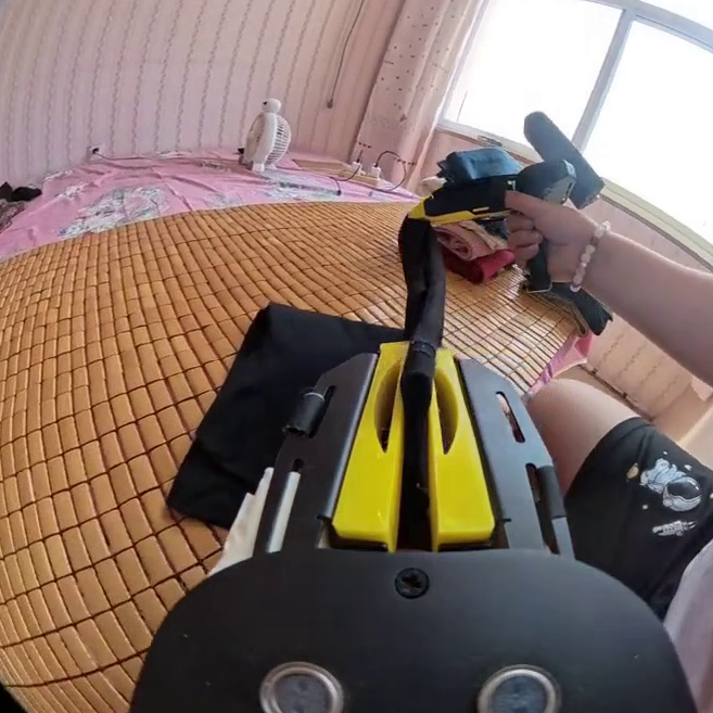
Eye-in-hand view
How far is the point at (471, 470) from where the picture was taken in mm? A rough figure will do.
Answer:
70 millimeters
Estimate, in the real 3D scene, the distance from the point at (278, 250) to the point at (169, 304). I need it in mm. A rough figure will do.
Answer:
258 millimeters
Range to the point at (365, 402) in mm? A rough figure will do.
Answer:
94 millimeters
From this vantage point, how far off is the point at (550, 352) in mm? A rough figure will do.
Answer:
509 millimeters
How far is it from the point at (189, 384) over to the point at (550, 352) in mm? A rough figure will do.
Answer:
590 millimeters
